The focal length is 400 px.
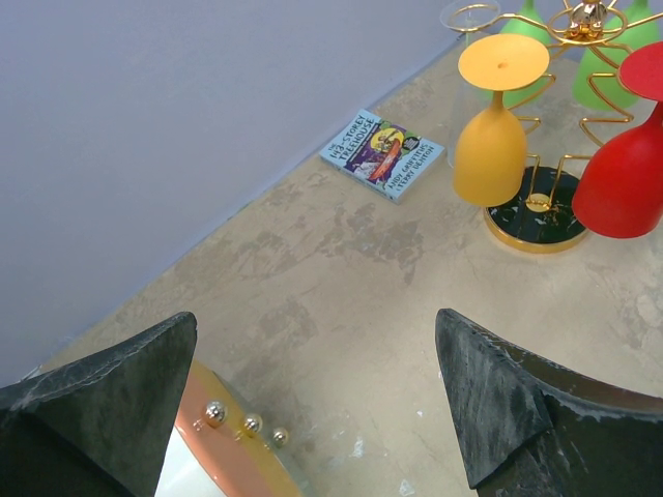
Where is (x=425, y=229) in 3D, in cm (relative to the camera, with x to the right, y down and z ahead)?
(14.2, -3.6, 64.6)

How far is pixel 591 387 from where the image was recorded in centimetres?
7.7

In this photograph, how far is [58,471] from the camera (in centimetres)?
7.4

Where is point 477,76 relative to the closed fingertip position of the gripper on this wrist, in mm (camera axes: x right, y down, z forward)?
(133, -181, 207)

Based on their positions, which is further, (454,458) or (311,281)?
(311,281)

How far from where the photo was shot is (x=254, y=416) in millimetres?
403

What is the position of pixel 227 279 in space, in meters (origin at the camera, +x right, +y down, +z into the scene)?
(-0.184, 0.046, 0.679)

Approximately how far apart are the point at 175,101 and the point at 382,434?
0.543 m

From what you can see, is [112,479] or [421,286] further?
[421,286]

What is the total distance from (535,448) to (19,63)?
60.4 cm

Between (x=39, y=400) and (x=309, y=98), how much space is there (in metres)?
0.740

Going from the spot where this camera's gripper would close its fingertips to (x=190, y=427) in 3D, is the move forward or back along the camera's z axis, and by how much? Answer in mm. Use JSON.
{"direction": "forward", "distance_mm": 150}

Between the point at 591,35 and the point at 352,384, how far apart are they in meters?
0.469

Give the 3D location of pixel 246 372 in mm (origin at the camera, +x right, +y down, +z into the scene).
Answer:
(-131, 173, 580)

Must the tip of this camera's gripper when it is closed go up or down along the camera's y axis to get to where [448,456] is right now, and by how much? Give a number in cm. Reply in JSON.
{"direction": "down", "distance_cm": 21.4}

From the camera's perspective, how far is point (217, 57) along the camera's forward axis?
23.35 inches

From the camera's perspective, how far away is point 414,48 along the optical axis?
0.852m

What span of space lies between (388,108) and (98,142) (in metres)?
0.535

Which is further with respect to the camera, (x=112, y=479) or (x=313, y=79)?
(x=313, y=79)

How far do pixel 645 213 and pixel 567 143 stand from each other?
1.123 feet

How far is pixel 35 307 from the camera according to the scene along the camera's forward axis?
61.6 centimetres

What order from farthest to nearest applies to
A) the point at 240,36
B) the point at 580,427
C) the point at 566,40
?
the point at 240,36 → the point at 566,40 → the point at 580,427

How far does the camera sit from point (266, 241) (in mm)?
705

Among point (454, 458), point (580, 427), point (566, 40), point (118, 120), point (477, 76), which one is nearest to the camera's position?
point (580, 427)

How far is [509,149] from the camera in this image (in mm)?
416

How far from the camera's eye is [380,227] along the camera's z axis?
66.7 centimetres

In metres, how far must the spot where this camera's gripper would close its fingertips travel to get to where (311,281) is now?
0.494
